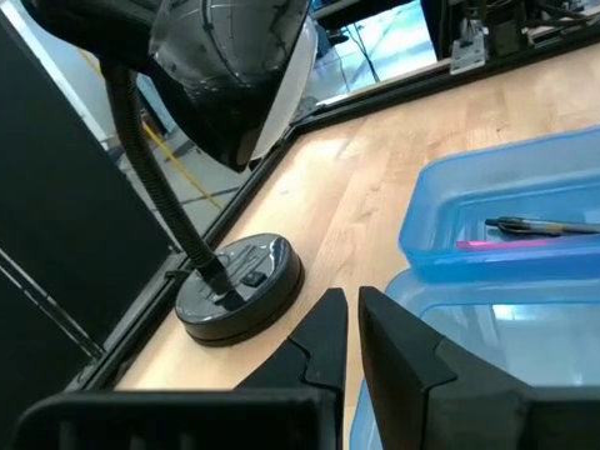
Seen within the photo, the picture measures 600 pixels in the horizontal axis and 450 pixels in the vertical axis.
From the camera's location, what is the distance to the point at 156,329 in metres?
0.442

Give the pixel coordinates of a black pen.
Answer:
[556, 230]

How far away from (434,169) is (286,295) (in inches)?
7.25

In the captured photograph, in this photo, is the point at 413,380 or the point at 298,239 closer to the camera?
the point at 413,380

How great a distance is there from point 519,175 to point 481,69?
1.106ft

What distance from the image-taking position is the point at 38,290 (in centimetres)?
197.9

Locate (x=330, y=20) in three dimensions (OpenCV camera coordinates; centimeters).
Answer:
(8.8, -58.4, 115.8)

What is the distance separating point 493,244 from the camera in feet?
0.912

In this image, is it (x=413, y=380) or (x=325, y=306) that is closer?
(x=413, y=380)

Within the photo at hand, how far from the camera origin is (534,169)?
0.349 metres

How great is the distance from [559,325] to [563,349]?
1.7cm

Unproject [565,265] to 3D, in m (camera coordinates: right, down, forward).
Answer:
(0.166, 0.025, 0.246)

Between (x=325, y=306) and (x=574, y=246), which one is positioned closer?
(x=325, y=306)

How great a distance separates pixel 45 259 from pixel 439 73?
6.883 ft

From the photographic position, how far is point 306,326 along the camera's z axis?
0.080 metres

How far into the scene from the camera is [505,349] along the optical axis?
24.1cm

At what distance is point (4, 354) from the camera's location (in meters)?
1.797

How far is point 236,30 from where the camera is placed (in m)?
0.237
